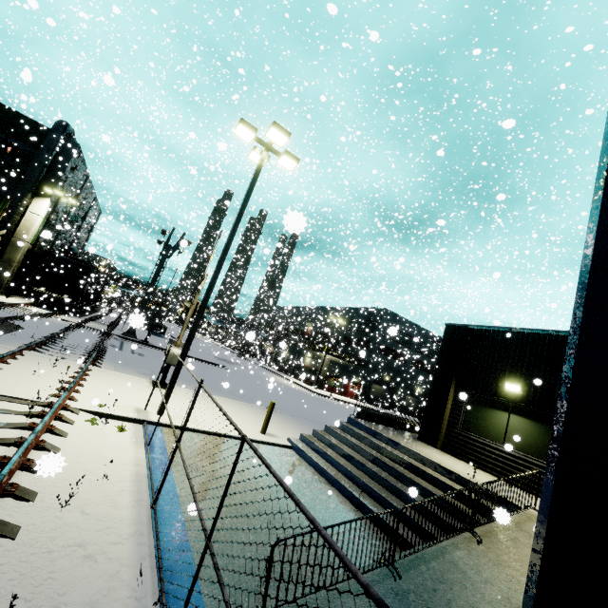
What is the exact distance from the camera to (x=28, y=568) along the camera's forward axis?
3.25 meters

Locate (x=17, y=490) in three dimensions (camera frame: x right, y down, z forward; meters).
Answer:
(-3.89, 2.54, 4.13)

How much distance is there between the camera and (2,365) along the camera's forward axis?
893 centimetres

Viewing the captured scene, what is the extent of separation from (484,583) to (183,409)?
363 inches

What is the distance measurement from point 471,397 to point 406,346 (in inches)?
1603

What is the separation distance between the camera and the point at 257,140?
10789 millimetres

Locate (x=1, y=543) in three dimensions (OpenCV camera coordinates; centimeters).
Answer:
(-334, 265, 336)

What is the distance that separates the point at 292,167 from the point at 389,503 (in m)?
11.2

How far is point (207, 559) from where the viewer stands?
14.1 feet

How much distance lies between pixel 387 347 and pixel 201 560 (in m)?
48.0

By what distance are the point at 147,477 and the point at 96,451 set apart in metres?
1.29

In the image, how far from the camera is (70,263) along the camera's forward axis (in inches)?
1084

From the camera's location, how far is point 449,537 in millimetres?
5301

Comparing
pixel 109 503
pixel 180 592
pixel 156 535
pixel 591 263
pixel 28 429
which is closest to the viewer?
pixel 591 263

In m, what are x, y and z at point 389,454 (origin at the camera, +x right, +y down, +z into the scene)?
(2.74, 4.85, 9.79)

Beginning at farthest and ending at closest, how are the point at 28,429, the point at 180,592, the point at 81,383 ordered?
the point at 81,383
the point at 28,429
the point at 180,592

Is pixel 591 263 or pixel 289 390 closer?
pixel 591 263

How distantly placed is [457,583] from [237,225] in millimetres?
10112

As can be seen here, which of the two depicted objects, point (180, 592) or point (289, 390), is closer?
point (180, 592)

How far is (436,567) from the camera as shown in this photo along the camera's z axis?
15.7 ft

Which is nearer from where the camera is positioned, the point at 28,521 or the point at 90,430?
the point at 28,521

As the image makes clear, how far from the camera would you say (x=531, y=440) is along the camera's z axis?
962cm

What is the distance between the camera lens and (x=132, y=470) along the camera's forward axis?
5.96 meters
